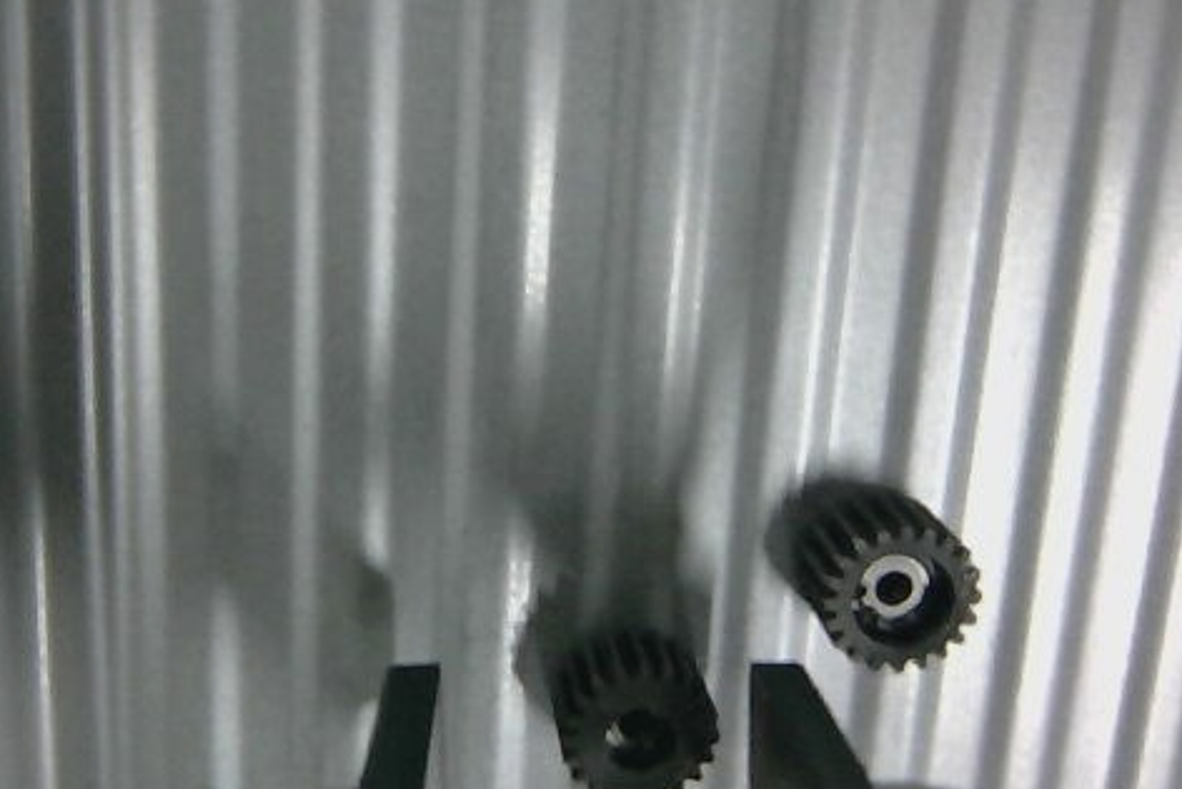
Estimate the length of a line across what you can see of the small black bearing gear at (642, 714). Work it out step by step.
Physical size ≈ 2.1 cm
Edge pixels: (561, 750), (706, 687)
Size in pixels = sqrt((706 - 561)^2 + (750 - 687)^2) = 158 px
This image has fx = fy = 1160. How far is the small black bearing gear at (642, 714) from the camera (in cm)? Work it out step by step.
Distance from the camera = focal length * physical size / size in pixels = 1160 * 2.1 / 158 = 15.4 cm
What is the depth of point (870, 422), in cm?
15.9
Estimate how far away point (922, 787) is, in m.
0.171
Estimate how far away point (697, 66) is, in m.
0.148
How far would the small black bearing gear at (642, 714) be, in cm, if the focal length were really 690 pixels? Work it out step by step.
Distance from the camera = focal length * physical size / size in pixels = 690 * 2.1 / 158 = 9.2 cm
